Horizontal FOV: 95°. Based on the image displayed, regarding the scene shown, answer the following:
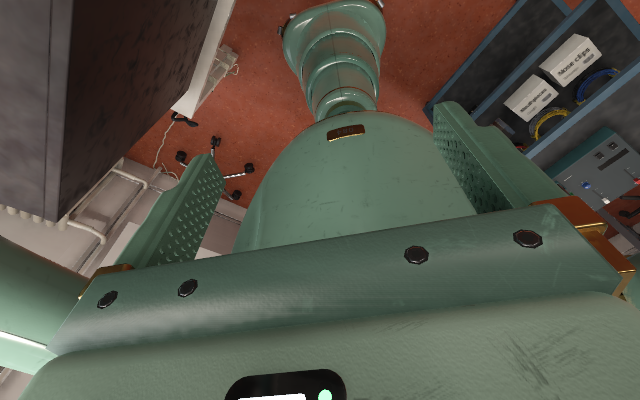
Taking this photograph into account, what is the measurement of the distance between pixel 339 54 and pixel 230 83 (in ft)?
3.24

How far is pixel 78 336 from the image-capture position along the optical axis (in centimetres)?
6.3

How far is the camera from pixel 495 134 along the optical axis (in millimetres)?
106

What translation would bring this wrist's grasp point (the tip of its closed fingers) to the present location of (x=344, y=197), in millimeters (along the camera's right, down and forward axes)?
(31, 24, 229)

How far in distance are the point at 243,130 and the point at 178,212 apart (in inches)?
72.75

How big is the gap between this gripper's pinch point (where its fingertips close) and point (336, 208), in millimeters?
227

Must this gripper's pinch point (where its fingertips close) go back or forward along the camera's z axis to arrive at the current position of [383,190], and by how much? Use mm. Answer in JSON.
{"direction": "forward", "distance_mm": 226}

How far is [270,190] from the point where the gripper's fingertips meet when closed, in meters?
0.31

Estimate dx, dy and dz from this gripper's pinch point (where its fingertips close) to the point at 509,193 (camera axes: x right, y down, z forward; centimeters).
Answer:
(5.4, 2.5, -6.7)

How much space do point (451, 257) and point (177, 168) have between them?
2.24m

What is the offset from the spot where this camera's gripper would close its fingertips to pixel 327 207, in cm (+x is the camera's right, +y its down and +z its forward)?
(0.9, 3.7, 22.9)

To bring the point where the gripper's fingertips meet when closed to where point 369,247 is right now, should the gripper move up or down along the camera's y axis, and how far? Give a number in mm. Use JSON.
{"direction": "down", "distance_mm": 37}

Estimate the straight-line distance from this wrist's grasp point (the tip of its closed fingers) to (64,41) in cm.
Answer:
34.7

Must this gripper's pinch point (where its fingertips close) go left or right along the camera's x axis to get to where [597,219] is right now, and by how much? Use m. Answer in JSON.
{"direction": "right", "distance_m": 0.064}

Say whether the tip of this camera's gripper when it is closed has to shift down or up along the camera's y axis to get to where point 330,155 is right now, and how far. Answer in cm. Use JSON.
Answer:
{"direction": "up", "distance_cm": 3.9}

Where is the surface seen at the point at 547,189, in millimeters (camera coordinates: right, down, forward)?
(62, -3, 81)

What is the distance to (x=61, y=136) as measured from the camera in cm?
38.5

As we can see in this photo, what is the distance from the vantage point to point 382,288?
5.5 cm

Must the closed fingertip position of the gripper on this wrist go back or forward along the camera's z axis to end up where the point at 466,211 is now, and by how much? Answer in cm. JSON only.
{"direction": "forward", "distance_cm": 18.8}

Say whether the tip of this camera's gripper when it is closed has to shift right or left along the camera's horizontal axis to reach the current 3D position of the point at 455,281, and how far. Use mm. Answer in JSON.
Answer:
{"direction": "right", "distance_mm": 24}
